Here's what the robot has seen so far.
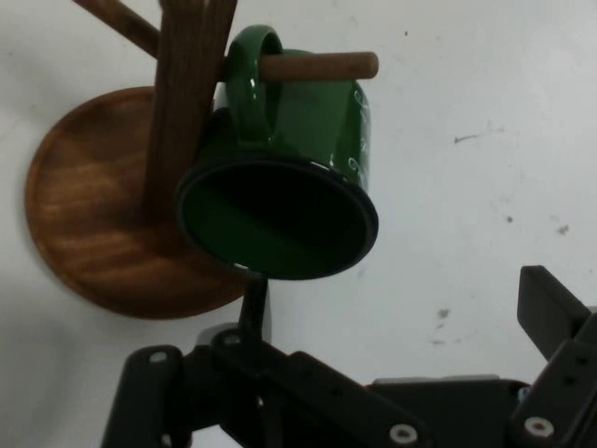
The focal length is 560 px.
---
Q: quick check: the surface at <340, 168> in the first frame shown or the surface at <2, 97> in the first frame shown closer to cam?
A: The surface at <340, 168> in the first frame shown sits closer.
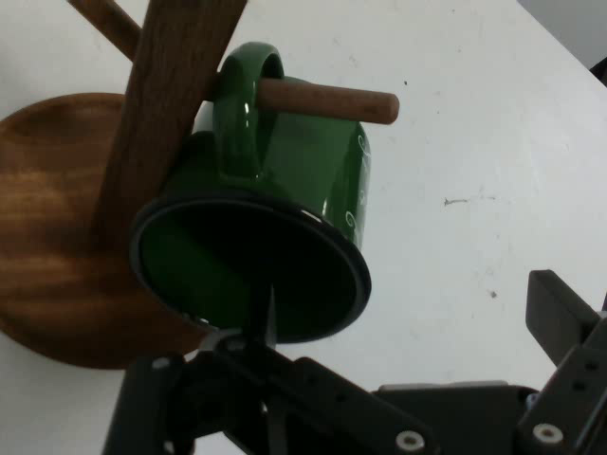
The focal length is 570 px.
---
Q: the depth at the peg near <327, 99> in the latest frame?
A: Roughly 17.8 cm from the viewpoint.
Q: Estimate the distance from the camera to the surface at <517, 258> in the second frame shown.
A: 41.7 cm.
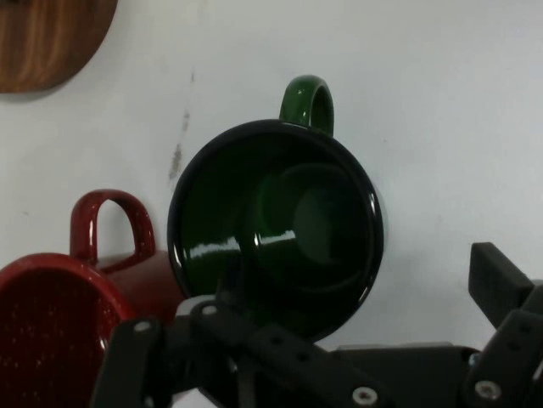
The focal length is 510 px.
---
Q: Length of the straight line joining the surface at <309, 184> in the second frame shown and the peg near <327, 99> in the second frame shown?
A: The distance is about 2.9 cm.
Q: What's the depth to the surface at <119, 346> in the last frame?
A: I'd estimate 11.9 cm.
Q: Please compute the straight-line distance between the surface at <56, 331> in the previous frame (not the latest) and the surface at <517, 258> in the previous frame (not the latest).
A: Somewhere around 31.0 cm.
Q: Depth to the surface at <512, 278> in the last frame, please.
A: The camera is 15.3 cm from the surface at <512, 278> in the last frame.
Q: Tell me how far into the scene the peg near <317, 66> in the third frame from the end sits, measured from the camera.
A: Roughly 21.1 cm from the viewpoint.
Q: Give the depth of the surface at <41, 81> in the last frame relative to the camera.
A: Close to 31.4 cm.
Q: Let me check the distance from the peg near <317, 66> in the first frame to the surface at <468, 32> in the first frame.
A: They're about 32.4 cm apart.
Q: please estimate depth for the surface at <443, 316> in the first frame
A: Roughly 36.5 cm.
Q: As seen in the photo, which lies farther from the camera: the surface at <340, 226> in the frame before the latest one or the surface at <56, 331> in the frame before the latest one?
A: the surface at <56, 331> in the frame before the latest one
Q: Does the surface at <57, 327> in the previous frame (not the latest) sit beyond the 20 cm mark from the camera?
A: Yes
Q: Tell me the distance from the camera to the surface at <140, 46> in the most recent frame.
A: Maybe 30.4 cm.
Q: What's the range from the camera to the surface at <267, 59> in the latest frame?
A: Around 27.8 cm.
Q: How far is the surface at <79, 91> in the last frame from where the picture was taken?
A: The depth is 31.8 cm.
